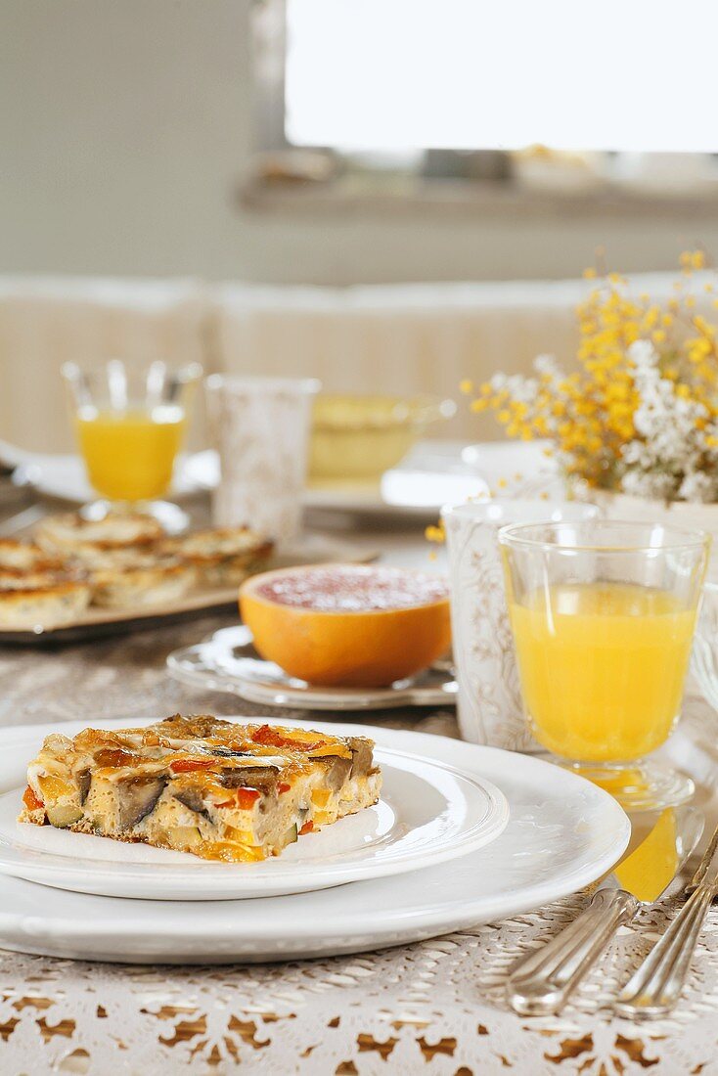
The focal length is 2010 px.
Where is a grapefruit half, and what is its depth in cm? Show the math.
Location: (346, 622)
Edge pixels: (242, 615), (450, 626)
Apparent size = √((450 - 242)² + (626 - 615)²) = 208 px
Physical size ≈ 10.0 cm
Depth = focal length · physical size / apparent size = 2010 · 10.0 / 208 = 96.6 cm
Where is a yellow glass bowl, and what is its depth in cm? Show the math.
Location: (367, 433)
Edge pixels: (309, 456), (453, 402)
Apparent size = √((453 - 309)² + (456 - 402)²) = 154 px
Physical size ≈ 11.6 cm
Depth = focal length · physical size / apparent size = 2010 · 11.6 / 154 = 151.4 cm
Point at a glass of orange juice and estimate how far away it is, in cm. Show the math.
Location: (606, 645)
Edge pixels: (589, 522), (628, 806)
Apparent size = √((628 - 589)² + (806 - 522)²) = 287 px
Physical size ≈ 11.9 cm
Depth = focal length · physical size / apparent size = 2010 · 11.9 / 287 = 83.3 cm
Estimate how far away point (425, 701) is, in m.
0.94
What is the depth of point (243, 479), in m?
1.35
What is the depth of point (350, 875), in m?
0.67
